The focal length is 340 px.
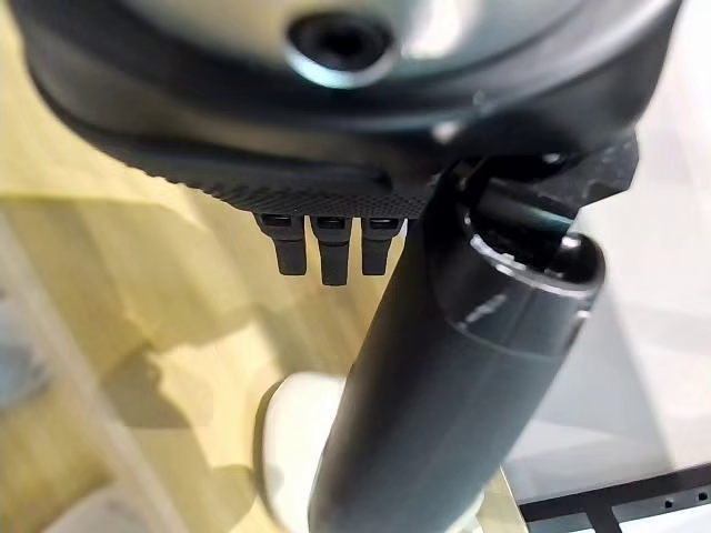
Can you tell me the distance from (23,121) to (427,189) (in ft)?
0.532

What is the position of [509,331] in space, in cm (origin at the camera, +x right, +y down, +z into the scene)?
(2.5, 0.9, 6.0)

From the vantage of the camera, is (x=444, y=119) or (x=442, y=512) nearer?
(x=444, y=119)

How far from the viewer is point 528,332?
61 mm

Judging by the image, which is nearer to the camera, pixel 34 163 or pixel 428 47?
pixel 428 47

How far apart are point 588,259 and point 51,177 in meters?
0.196

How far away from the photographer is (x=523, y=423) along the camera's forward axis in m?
0.079

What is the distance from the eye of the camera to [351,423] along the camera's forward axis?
3.61 inches

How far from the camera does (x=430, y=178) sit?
0.064m

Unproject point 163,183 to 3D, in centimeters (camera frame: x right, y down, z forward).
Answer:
(-10.0, -4.6, 16.4)

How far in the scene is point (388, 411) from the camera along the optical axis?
0.262 feet

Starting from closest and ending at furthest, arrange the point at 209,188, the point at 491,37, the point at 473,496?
the point at 491,37 < the point at 209,188 < the point at 473,496

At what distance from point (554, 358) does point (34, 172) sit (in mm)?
197

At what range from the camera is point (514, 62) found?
0.147 ft

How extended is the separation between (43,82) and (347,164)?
4.7 cm

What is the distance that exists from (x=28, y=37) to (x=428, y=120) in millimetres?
56

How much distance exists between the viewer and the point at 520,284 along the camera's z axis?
56 millimetres

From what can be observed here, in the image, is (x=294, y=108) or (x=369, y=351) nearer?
(x=294, y=108)

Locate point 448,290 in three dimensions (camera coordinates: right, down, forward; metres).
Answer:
(0.014, 0.002, 0.062)

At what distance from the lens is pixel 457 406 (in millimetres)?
72

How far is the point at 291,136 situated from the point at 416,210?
0.034 meters

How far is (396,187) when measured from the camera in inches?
2.72

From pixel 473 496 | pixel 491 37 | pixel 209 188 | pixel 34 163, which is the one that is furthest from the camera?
pixel 34 163
